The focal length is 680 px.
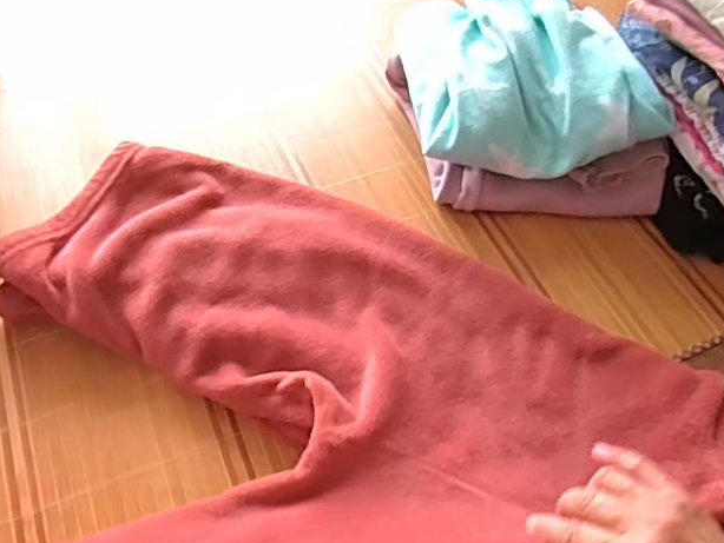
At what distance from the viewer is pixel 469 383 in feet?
1.87

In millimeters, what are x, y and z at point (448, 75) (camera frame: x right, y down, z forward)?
(86, -194, 671)

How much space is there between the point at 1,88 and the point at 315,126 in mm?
366

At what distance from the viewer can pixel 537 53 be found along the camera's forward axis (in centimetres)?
66.6

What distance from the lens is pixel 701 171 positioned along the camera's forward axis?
2.065 ft

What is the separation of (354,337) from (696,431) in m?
0.28

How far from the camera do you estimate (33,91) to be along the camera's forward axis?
2.604 ft

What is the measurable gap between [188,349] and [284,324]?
3.16 inches

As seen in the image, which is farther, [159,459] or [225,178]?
[225,178]

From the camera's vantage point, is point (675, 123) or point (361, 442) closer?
point (361, 442)

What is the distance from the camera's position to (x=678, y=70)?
2.023ft

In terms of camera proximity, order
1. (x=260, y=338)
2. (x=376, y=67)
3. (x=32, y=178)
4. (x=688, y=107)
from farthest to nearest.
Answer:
(x=376, y=67) → (x=32, y=178) → (x=688, y=107) → (x=260, y=338)

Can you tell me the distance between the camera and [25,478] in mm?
531

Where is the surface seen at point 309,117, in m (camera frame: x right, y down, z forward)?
(-0.060, -0.179, 0.790)

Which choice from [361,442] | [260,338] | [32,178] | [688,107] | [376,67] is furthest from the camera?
[376,67]

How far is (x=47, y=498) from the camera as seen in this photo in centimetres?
52.5

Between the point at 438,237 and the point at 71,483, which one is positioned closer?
the point at 71,483

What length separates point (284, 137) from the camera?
769 millimetres

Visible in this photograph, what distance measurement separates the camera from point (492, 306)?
61.0cm

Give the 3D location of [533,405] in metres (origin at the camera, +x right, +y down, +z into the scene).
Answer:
(0.141, 0.110, 0.555)

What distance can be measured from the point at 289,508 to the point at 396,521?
0.236 ft

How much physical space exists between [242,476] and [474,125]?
1.220ft

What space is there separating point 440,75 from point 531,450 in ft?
1.20
